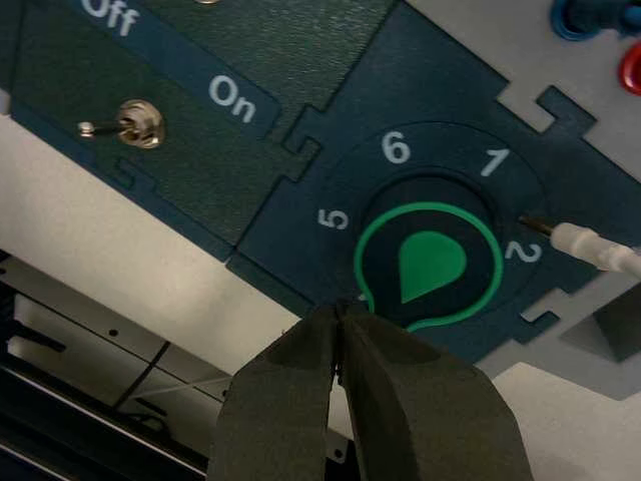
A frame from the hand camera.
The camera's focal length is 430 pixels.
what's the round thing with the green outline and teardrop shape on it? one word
knob
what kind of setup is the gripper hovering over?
It's over a dark panel of interlocking puzzle-like pieces fitted with controls.
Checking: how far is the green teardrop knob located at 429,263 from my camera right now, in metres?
0.123 metres, roughly.
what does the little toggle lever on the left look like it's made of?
shiny metal
